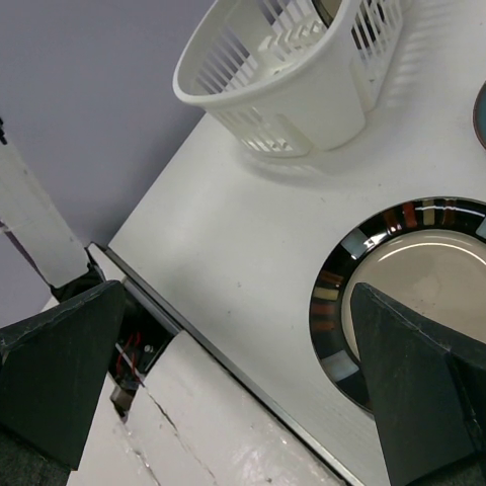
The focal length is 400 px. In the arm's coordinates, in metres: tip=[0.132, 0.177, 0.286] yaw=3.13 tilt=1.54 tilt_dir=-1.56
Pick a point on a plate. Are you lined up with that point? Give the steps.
Plate: at (459, 260)
Going straight down, the gripper lands at: (439, 429)
Offset right in the picture ≈ 0.059 m
Offset up in the picture ≈ 0.138 m
Picture right, in the arm's axes = (cos(yaw), sin(yaw)) = (cos(3.13), sin(3.13)) = (-1.000, 0.012)
Picture up, in the arm's axes = (-sin(yaw), cos(yaw)) = (-0.012, -1.000)
Move = offset right × picture right + offset up × picture up = 0.059 × (-1.000, 0.012) + 0.138 × (-0.012, -1.000) = (-0.061, -0.137) m
Target = tip + move = (0.132, 0.177) + (-0.061, -0.137) = (0.071, 0.040) m
Length of the move = √((-0.061)² + (-0.137)²) = 0.150 m
Lined up (within 0.02 m)? 0.150 ≥ 0.02, so no
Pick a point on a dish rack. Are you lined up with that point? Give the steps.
Dish rack: at (290, 83)
Going straight down, the gripper lands at: (439, 429)
Offset right in the picture ≈ -0.029 m
Offset up in the picture ≈ 0.344 m
Picture right, in the arm's axes = (cos(yaw), sin(yaw)) = (cos(3.13), sin(3.13)) = (-1.000, 0.012)
Picture up, in the arm's axes = (-sin(yaw), cos(yaw)) = (-0.012, -1.000)
Move = offset right × picture right + offset up × picture up = -0.029 × (-1.000, 0.012) + 0.344 × (-0.012, -1.000) = (0.025, -0.344) m
Target = tip + move = (0.132, 0.177) + (0.025, -0.344) = (0.157, -0.167) m
Length of the move = √(0.025² + (-0.344)²) = 0.345 m
Lined up (within 0.02 m)? 0.345 ≥ 0.02, so no
